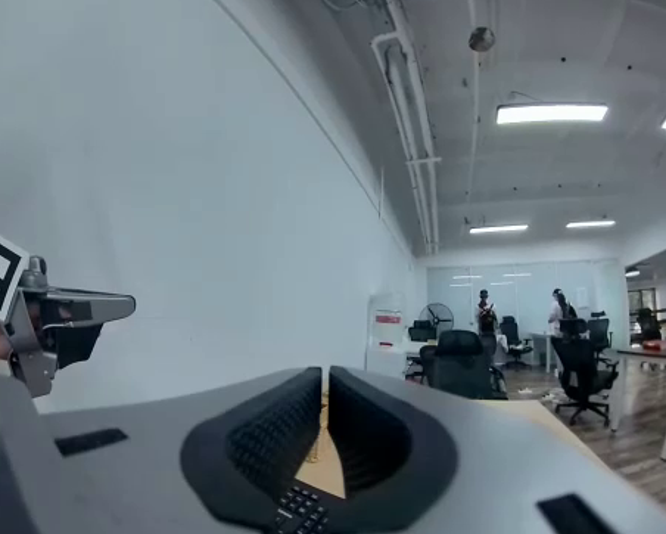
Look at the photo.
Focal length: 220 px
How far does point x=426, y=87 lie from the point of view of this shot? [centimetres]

Point x=426, y=87 sits about 202.3 cm away.

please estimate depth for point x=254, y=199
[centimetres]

Around 74.3 cm.

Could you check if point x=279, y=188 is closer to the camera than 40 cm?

nope

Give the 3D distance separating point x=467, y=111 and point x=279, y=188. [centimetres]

Looks like 291.2 cm.

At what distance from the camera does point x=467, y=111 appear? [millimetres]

Close to 2254 mm.

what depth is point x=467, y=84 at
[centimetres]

187.6 cm, roughly.

